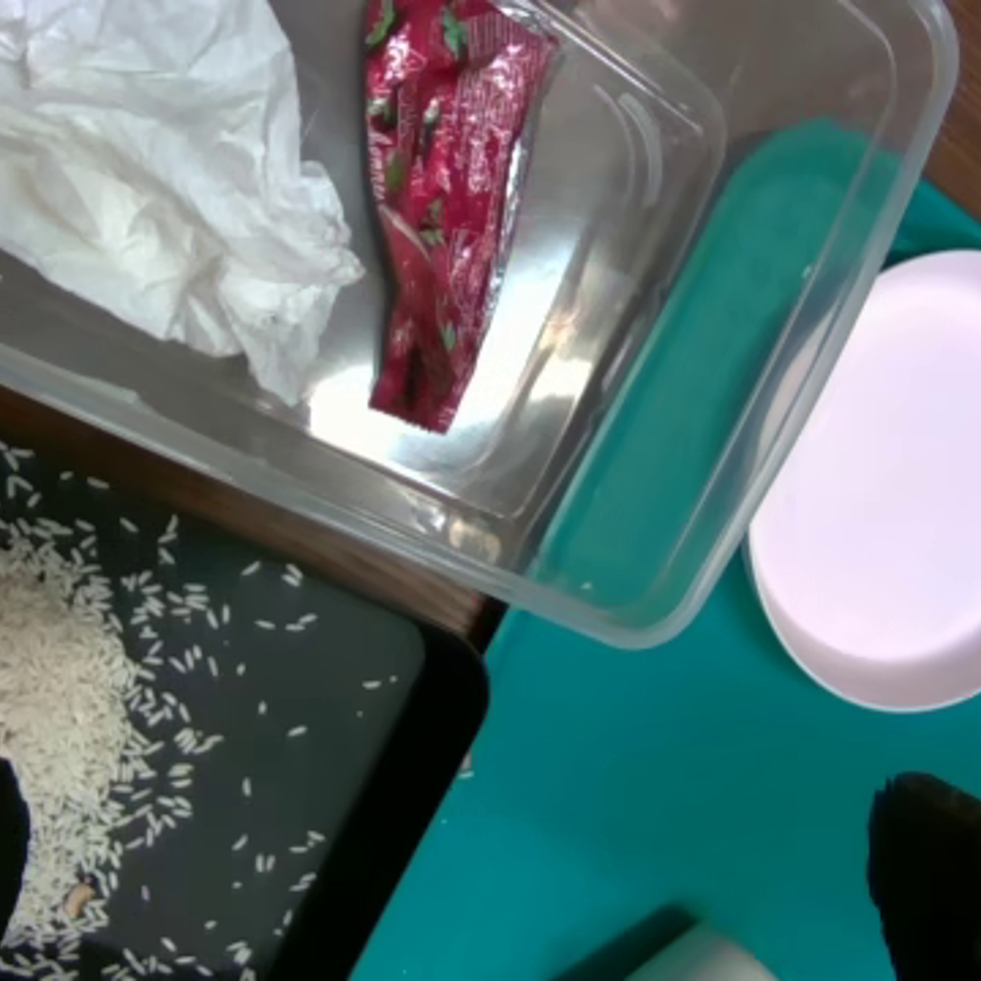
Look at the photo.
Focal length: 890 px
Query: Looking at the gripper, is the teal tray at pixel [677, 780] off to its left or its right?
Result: Right
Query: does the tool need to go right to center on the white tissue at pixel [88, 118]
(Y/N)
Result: N
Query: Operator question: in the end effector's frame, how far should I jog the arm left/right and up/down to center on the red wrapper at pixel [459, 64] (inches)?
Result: Right by 0.1 in, then up by 2.8 in
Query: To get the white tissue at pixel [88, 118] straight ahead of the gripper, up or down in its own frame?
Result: Up
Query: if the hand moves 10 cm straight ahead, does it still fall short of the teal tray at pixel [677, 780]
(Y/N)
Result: Y
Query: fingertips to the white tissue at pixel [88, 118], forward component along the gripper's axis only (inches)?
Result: Roughly 7.1 in
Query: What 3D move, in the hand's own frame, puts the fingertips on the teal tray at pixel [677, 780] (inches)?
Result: Right by 3.6 in, then down by 7.7 in, then forward by 8.1 in
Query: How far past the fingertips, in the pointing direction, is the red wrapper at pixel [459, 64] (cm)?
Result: Roughly 21.3 cm
